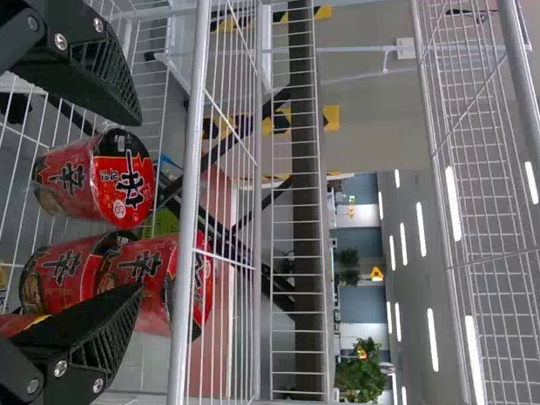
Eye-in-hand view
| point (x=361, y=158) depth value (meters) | 2.06 |
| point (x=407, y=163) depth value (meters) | 2.11 |
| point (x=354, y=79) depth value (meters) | 1.68 |
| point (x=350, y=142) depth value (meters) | 1.86 |
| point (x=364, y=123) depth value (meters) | 1.66 |
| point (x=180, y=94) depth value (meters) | 1.75 |
